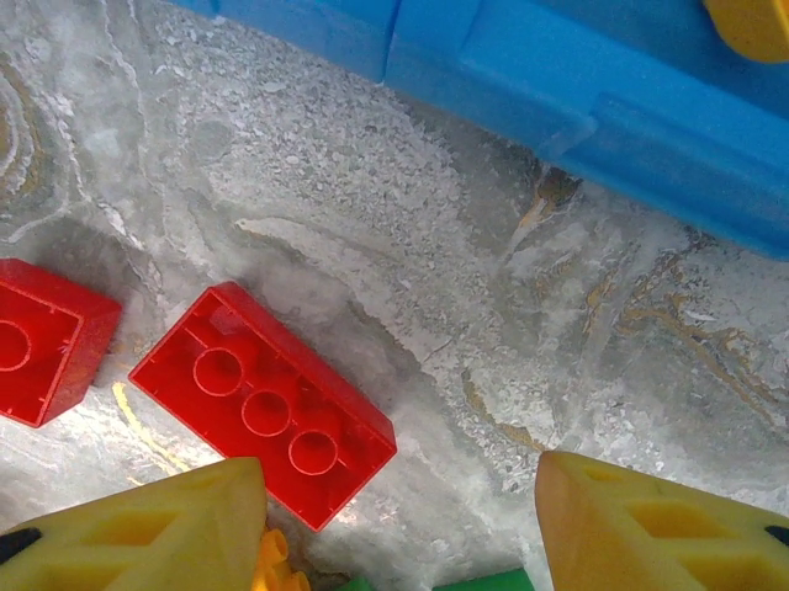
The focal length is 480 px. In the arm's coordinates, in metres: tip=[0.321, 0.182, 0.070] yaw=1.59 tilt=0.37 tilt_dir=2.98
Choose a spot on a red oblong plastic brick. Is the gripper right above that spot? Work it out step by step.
Red oblong plastic brick: pixel (265, 405)
Going straight down, the gripper lands at: (388, 404)
Offset right in the picture: about -0.033 m
Offset up in the picture: about 0.004 m
Picture right, in the arm's axes = (cos(yaw), sin(yaw)) = (cos(1.59), sin(1.59)) = (-0.019, 1.000)
Picture up, in the arm's axes = (-sin(yaw), cos(yaw)) = (-1.000, -0.019)
Move = offset right * picture right + offset up * picture up = -0.033 * (-0.019, 1.000) + 0.004 * (-1.000, -0.019) = (-0.003, -0.033) m
Target = tip + move = (0.321, 0.182) + (-0.003, -0.033) = (0.318, 0.149) m
Length of the move = sqrt((-0.003)^2 + (-0.033)^2) = 0.033 m
Lined up (within 0.02 m)? 0.033 >= 0.02, so no
